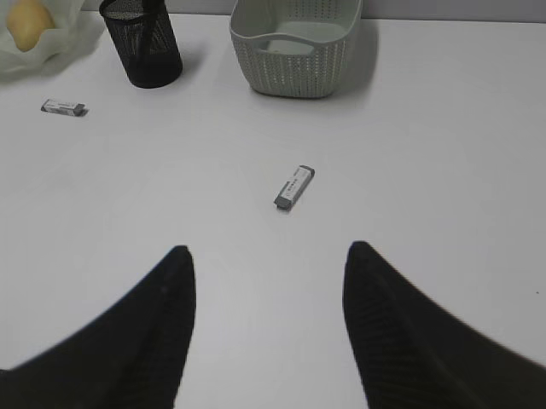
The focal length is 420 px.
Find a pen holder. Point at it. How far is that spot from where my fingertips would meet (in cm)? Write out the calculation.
Where the fingertips would meet: pixel (270, 276), depth ~ 12.1 cm
Pen holder: pixel (142, 43), depth ~ 52.4 cm
Forward = object depth - fingertip depth = 52.4 - 12.1 = 40.3 cm
Right of the fingertips ~ -16.3 cm
Down from the fingertips ~ -20.6 cm
Total distance = sqrt(forward**2 + right**2 + down**2) = sqrt(40.3**2 + (-16.3)**2 + (-20.6)**2) = 48.1 cm
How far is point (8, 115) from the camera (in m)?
0.56
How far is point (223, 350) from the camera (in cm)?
34.3
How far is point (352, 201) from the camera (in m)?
0.42
